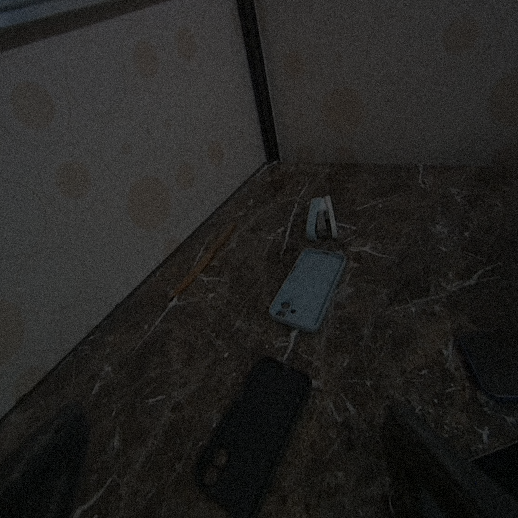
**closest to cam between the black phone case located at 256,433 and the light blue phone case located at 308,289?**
The black phone case.

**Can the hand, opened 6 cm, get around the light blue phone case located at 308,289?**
No.

